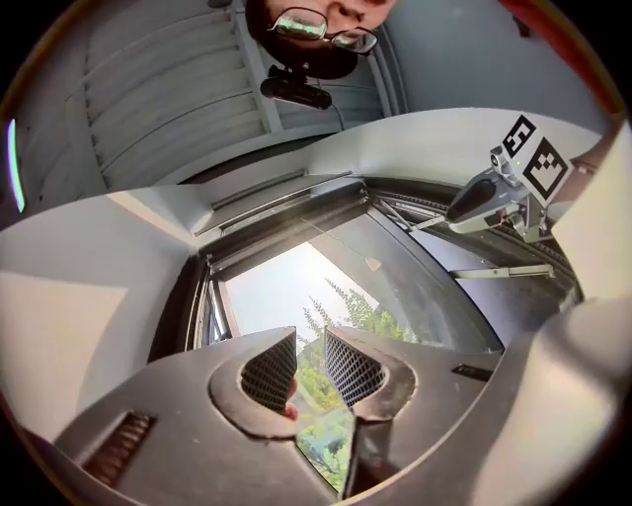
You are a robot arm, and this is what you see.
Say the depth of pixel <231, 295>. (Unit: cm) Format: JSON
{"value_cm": 42.5}
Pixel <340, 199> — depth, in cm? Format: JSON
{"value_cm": 55.8}
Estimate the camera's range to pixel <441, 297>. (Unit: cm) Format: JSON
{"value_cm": 40.2}
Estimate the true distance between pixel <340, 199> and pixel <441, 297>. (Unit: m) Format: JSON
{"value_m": 0.515}
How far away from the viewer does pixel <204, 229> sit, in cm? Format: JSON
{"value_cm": 49.3}
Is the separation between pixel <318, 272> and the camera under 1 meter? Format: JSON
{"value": true}
